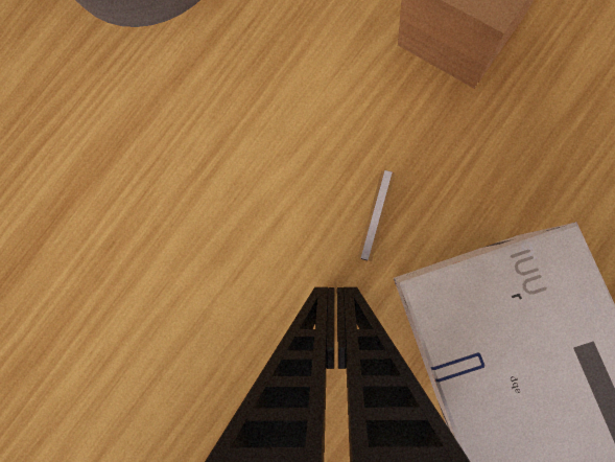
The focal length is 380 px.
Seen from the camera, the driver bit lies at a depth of 12.7 cm.
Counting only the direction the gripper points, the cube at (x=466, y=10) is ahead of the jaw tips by 0.7 cm.
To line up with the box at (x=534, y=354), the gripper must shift right.
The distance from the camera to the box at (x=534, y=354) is 8.4 cm.
